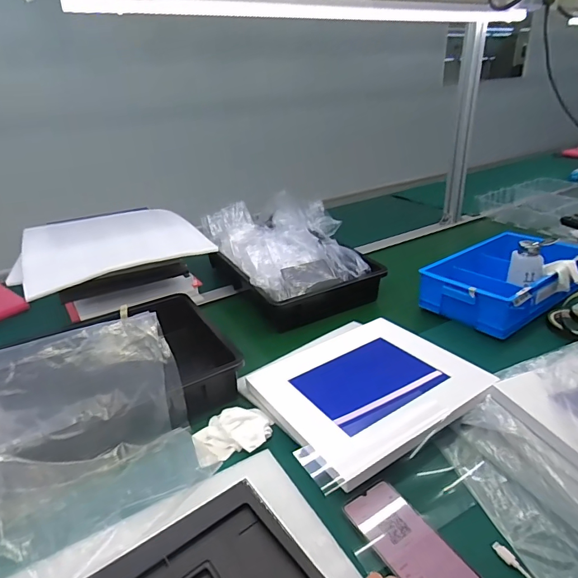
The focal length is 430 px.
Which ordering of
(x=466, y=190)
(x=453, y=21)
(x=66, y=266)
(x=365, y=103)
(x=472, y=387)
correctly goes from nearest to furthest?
(x=472, y=387), (x=66, y=266), (x=453, y=21), (x=466, y=190), (x=365, y=103)

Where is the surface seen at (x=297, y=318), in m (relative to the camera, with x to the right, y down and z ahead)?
(0.017, 0.059, 0.845)

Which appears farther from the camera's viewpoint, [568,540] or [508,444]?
[508,444]

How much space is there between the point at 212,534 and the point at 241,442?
0.467 ft

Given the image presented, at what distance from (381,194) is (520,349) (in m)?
1.071

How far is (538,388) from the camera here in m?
0.564

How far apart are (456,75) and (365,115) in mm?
513

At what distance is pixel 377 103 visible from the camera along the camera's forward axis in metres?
1.576

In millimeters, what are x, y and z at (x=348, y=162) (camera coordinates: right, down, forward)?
(250, -529, 1790)

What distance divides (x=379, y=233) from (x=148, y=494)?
1.523 m

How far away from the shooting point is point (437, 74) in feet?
4.258

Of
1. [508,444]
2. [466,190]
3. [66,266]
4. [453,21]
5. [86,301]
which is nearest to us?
[508,444]

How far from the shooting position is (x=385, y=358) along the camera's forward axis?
0.736 m

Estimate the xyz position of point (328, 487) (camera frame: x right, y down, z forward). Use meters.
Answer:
(0.048, 0.239, 0.512)

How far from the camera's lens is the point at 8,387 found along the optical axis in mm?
530

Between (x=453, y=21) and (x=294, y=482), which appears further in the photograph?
(x=453, y=21)

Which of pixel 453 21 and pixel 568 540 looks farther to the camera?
pixel 453 21

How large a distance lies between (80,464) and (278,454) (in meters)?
0.259

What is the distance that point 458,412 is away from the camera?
59.6 cm

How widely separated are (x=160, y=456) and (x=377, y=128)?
144.3 cm

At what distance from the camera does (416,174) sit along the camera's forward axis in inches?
60.37

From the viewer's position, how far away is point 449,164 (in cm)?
129.1

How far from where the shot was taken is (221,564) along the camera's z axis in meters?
0.427
